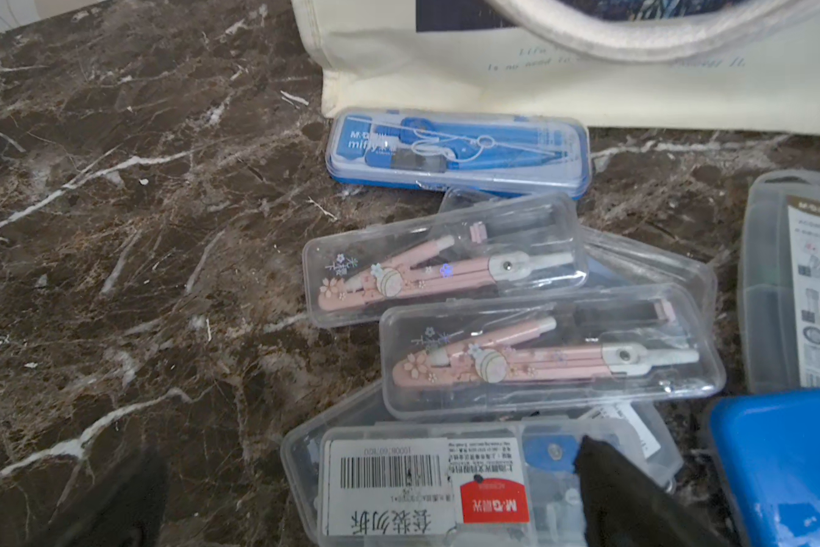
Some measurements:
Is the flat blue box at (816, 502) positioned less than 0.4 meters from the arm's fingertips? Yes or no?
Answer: yes
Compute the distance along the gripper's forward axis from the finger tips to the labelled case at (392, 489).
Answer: 0.04 meters
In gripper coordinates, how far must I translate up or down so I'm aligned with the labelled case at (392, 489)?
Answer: down 0.06 meters
